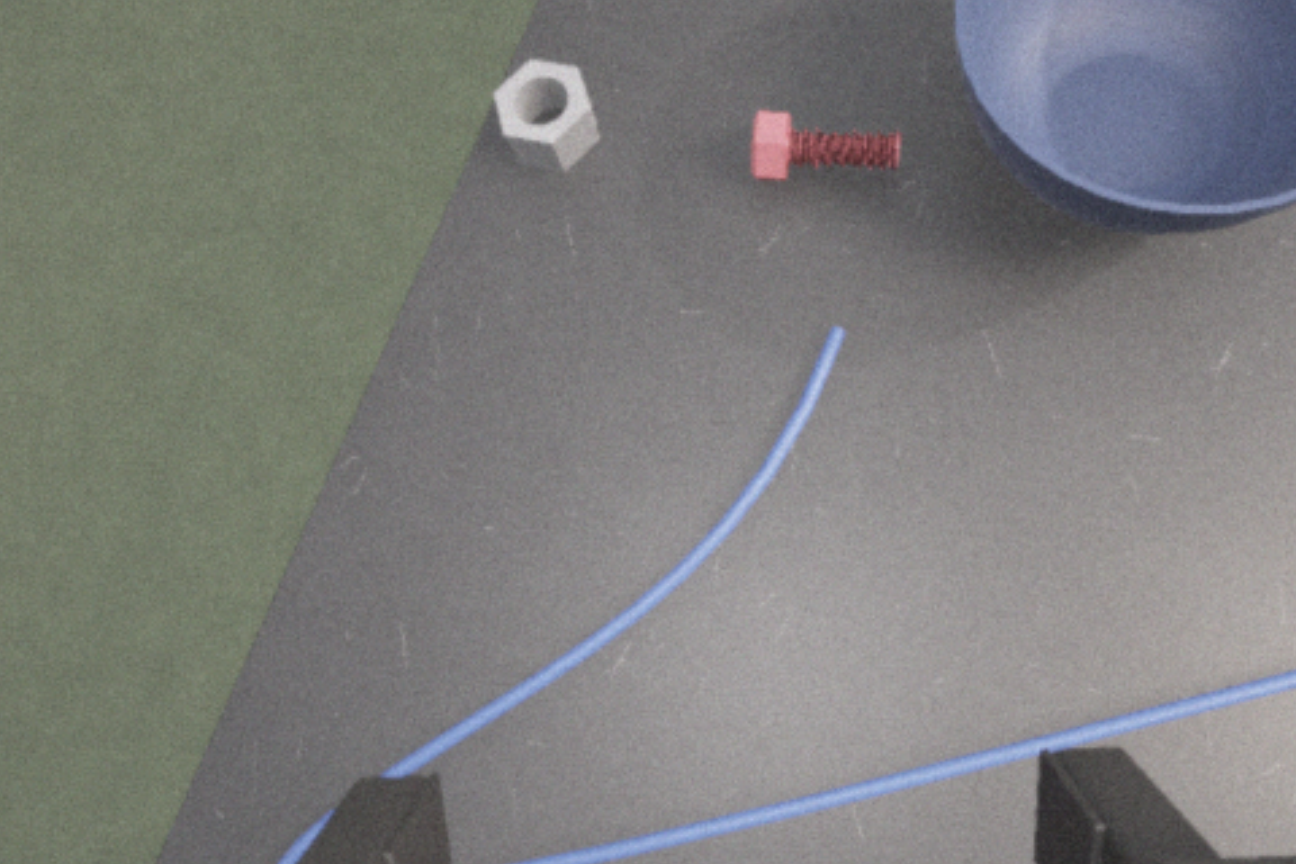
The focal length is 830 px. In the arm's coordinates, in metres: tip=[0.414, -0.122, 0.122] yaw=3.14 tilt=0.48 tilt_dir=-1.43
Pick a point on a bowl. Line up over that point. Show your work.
Bowl: at (1192, 28)
Spot straight below the gripper: (772, 751)
Offset right in the picture ≈ 0.195 m
Offset up in the picture ≈ 0.287 m
Picture right, in the arm's axes = (cos(yaw), sin(yaw)) = (cos(3.14), sin(3.14)) = (-1.000, 0.002)
Picture up, in the arm's axes = (-sin(yaw), cos(yaw)) = (-0.002, -1.000)
Move = offset right × picture right + offset up × picture up = 0.195 × (-1.000, 0.002) + 0.287 × (-0.002, -1.000) = (-0.196, -0.287) m
New position = tip + move = (0.414, -0.122) + (-0.196, -0.287) = (0.218, -0.409) m
Distance to move = √((-0.196)² + (-0.287)²) = 0.348 m
Lined up before the move (within 0.02 m)? 0.348 ≥ 0.02, so no
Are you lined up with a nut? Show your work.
Nut: at (541, 98)
Spot straight below the gripper: (772, 751)
Offset right in the picture ≈ -0.087 m
Offset up in the picture ≈ 0.290 m
Picture right, in the arm's axes = (cos(yaw), sin(yaw)) = (cos(3.14), sin(3.14)) = (-1.000, 0.002)
Picture up, in the arm's axes = (-sin(yaw), cos(yaw)) = (-0.002, -1.000)
Move = offset right × picture right + offset up × picture up = -0.087 × (-1.000, 0.002) + 0.290 × (-0.002, -1.000) = (0.086, -0.290) m
New position = tip + move = (0.414, -0.122) + (0.086, -0.290) = (0.500, -0.412) m
Distance to move = √(0.086² + (-0.290)²) = 0.302 m
Lined up (within 0.02 m)? 0.302 ≥ 0.02, so no
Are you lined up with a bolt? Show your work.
Bolt: at (814, 147)
Spot straight below the gripper: (772, 751)
Offset right in the picture ≈ 0.033 m
Offset up in the picture ≈ 0.243 m
Picture right, in the arm's axes = (cos(yaw), sin(yaw)) = (cos(3.14), sin(3.14)) = (-1.000, 0.002)
Picture up, in the arm's axes = (-sin(yaw), cos(yaw)) = (-0.002, -1.000)
Move = offset right × picture right + offset up × picture up = 0.033 × (-1.000, 0.002) + 0.243 × (-0.002, -1.000) = (-0.033, -0.243) m
New position = tip + move = (0.414, -0.122) + (-0.033, -0.243) = (0.381, -0.365) m
Distance to move = √((-0.033)² + (-0.243)²) = 0.245 m
Lined up (within 0.02 m)? 0.245 ≥ 0.02, so no
